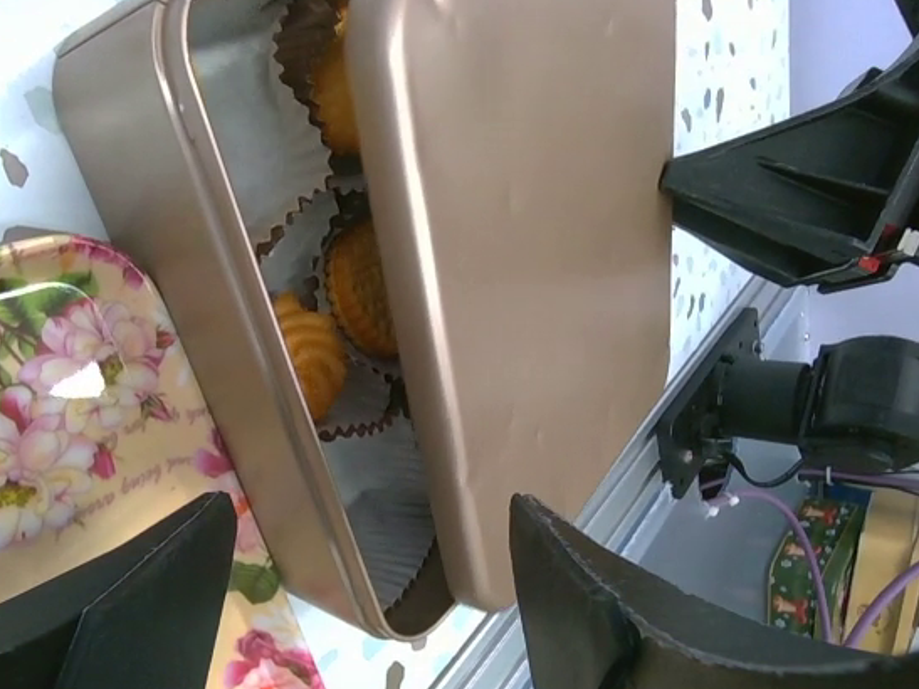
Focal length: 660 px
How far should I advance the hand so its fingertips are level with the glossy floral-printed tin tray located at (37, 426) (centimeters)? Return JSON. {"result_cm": 2.2}
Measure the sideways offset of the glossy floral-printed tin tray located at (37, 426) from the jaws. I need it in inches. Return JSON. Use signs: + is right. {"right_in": -3.3}
